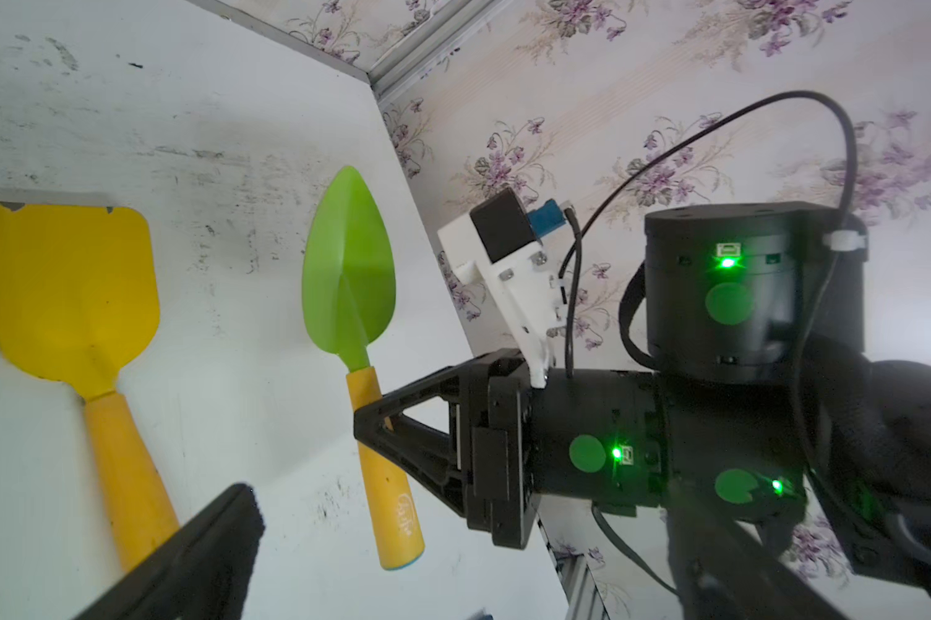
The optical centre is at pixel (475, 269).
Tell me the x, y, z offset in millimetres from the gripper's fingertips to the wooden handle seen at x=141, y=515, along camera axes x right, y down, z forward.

[-161, 62, 108]

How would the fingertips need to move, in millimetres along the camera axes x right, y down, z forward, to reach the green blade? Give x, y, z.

[-70, -44, 142]

